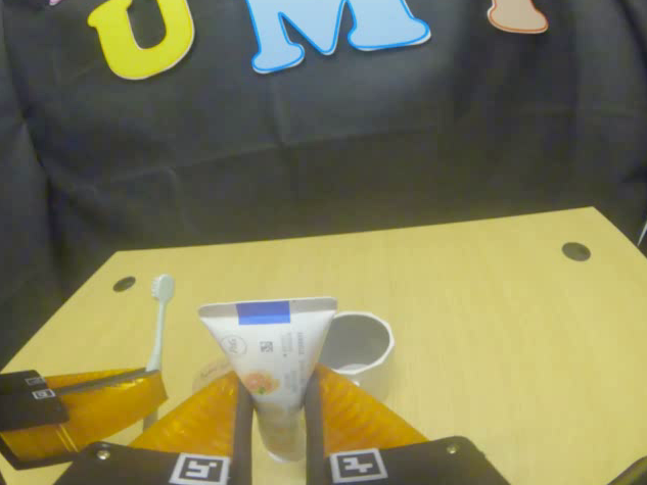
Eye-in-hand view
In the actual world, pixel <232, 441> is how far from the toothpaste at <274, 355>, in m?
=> ~0.041 m
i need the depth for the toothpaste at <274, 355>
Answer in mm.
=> ~115 mm
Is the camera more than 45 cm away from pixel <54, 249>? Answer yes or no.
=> Yes
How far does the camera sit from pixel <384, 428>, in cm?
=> ~9.1 cm
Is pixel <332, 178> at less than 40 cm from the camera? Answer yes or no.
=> No
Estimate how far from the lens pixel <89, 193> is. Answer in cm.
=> ~75.1 cm
